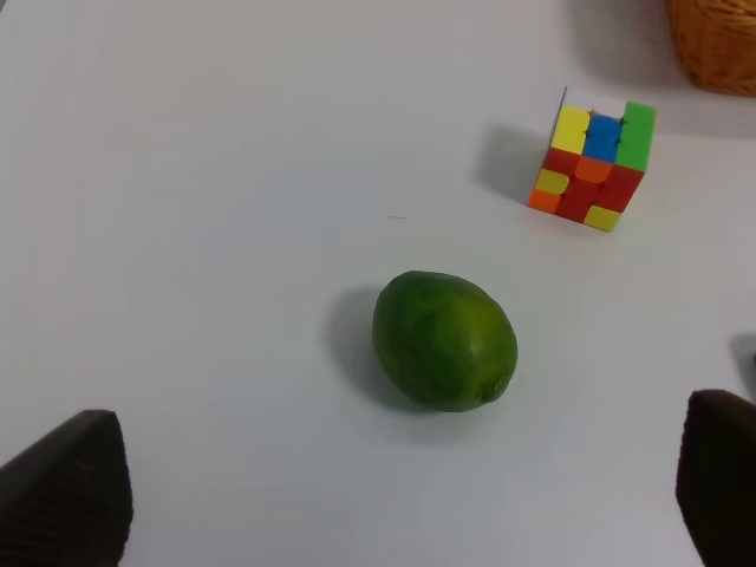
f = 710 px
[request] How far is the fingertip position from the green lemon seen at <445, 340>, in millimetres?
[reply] 155
